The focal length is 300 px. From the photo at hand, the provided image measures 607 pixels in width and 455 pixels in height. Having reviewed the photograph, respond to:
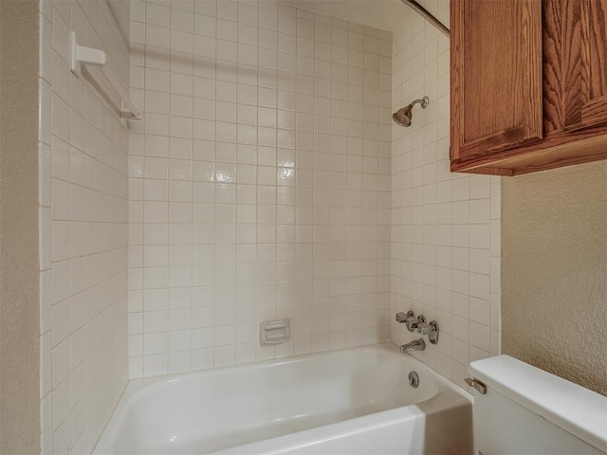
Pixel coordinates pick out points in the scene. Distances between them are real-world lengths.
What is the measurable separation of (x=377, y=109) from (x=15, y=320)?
190cm

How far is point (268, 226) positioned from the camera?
1.67 m

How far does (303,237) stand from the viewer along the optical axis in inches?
68.4

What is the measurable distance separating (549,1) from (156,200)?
1590mm

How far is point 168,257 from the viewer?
1.52 meters

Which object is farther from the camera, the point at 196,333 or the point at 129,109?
the point at 196,333

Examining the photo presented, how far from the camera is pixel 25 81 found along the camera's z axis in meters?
0.67

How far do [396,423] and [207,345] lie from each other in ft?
3.23

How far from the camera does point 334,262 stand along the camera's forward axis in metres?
1.80

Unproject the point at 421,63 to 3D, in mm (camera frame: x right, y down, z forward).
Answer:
(646, -896, 1637)

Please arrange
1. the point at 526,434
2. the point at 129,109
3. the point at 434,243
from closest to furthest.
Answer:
the point at 526,434 → the point at 129,109 → the point at 434,243

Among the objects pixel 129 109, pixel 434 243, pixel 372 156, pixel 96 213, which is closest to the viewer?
pixel 96 213

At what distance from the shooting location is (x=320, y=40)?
5.80 feet

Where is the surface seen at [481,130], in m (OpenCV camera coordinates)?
(0.53, -0.29, 0.90)

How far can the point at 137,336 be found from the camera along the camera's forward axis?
1487 millimetres

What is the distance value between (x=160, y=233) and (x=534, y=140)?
1524 mm

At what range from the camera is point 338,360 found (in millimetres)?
1760

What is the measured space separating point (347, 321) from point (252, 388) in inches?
25.7

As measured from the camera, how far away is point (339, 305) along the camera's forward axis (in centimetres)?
182

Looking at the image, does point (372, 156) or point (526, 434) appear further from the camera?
point (372, 156)

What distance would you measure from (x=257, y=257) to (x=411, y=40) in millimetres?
1525

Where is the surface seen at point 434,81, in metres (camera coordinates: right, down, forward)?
(0.67, -0.75, 1.53)
